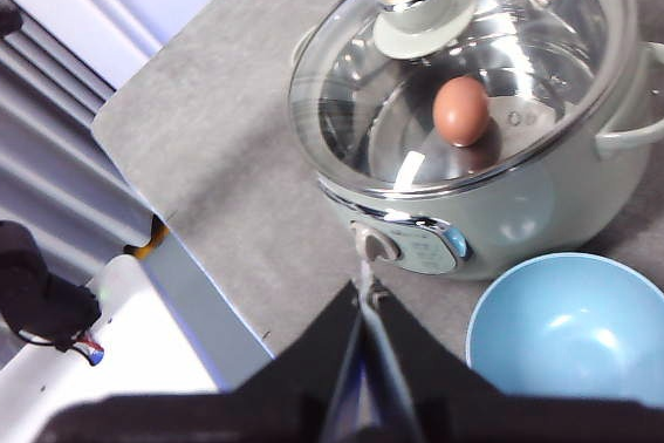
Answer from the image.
### If a level laser beam moves downward across the image from its top, which of the steamer or the brown egg @ [460, 111] does it cross first?
the brown egg

### If this picture were rotated 90 degrees counterclockwise, which of the steamer or the brown egg @ [460, 111] would be further left?
the brown egg

### If the gripper moved sideways into the brown egg @ [460, 111], which side of the gripper, left or right, would lead into the contact, as the camera sees it?
right

